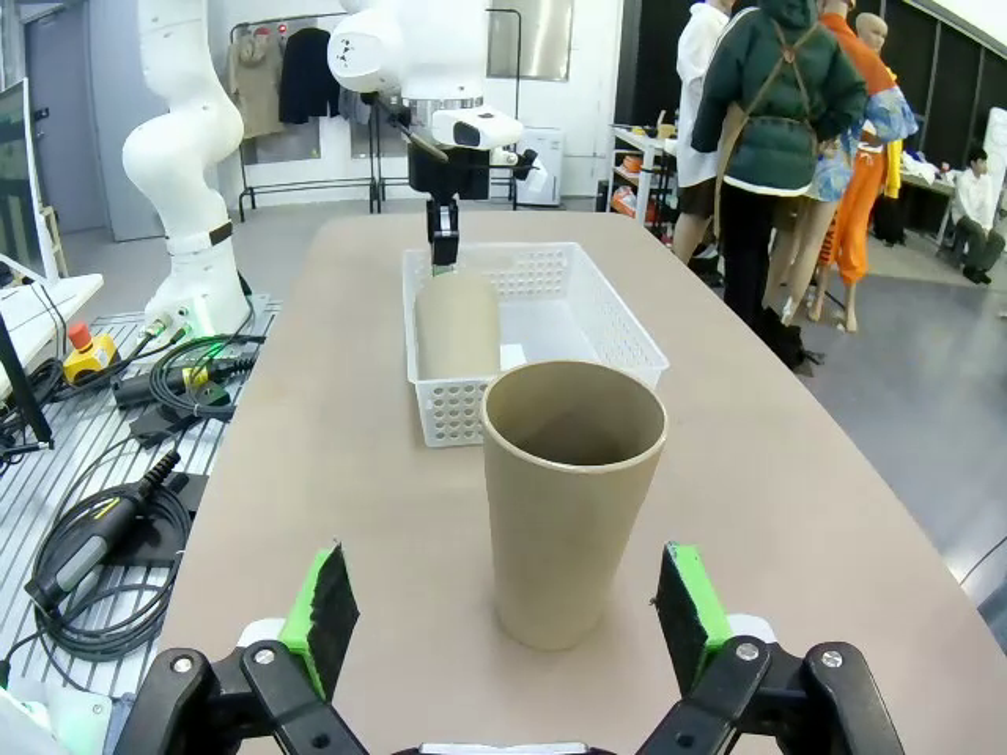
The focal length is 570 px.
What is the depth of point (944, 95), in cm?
379.4
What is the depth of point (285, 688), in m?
0.085
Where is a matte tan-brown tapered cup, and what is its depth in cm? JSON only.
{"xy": [575, 433], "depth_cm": 32.3}
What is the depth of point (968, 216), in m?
3.488
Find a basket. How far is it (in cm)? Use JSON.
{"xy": [560, 307], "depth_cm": 70.5}
